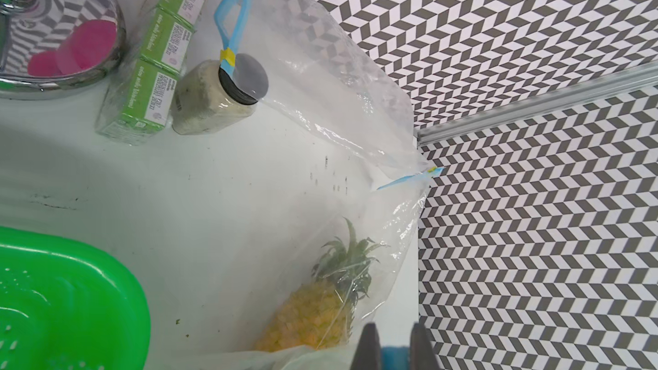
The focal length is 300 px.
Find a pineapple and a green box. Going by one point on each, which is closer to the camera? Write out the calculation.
Pineapple: pixel (312, 319), depth ≈ 34.2 cm
Green box: pixel (136, 105), depth ≈ 25.6 cm
Comparison: 25.6 < 34.2
Closer to the camera: green box
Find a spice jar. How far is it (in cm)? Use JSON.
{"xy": [215, 101], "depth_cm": 29.0}
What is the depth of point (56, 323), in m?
0.233
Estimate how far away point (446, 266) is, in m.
0.744
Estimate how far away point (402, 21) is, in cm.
49.3
